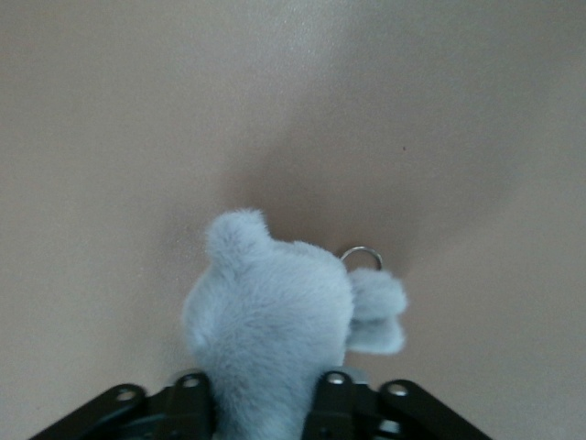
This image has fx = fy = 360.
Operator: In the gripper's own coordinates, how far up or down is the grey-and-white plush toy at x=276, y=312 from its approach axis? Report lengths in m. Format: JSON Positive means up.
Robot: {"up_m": 0.033}
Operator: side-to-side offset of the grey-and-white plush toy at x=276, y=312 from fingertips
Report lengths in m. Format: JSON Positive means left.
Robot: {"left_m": -0.004}
